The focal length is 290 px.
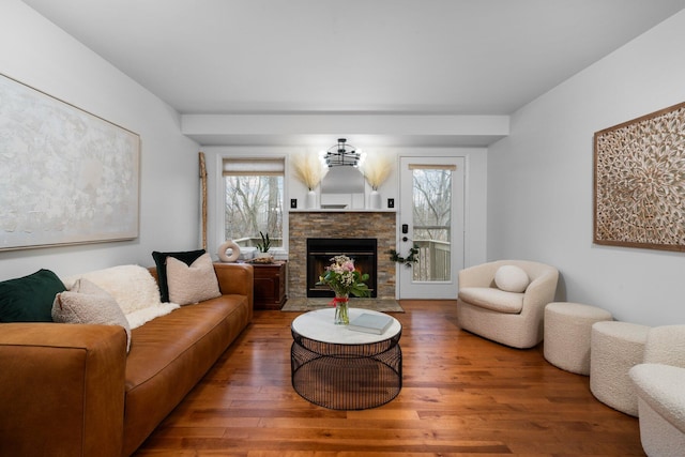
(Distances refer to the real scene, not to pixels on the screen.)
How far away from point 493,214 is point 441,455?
11.4 feet

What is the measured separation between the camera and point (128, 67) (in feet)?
8.70

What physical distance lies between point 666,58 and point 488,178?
2438 mm

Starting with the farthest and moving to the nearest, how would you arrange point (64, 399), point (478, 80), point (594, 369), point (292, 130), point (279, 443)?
point (292, 130), point (478, 80), point (594, 369), point (279, 443), point (64, 399)

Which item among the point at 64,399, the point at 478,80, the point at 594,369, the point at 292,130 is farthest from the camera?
the point at 292,130

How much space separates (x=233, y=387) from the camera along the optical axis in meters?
2.07

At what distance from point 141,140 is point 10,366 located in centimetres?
247

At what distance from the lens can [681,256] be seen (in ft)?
6.26

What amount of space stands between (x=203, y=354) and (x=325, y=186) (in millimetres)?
2918

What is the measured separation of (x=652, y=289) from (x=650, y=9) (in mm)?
1845

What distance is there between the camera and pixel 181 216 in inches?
149

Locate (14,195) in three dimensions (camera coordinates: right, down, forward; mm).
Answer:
(-1968, -199, 1770)

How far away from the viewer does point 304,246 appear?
14.2 feet

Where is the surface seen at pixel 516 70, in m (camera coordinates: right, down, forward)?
(1.56, -1.42, 2.64)

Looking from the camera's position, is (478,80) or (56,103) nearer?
(56,103)

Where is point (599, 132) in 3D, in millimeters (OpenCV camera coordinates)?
(2166, -811, 2482)

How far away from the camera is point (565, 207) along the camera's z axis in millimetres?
2865

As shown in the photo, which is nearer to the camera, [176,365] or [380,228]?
[176,365]

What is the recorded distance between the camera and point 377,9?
6.12ft

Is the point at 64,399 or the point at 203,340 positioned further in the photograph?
the point at 203,340

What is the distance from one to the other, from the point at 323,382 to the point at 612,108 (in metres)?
3.14

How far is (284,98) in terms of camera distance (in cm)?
327

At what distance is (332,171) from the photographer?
442 cm
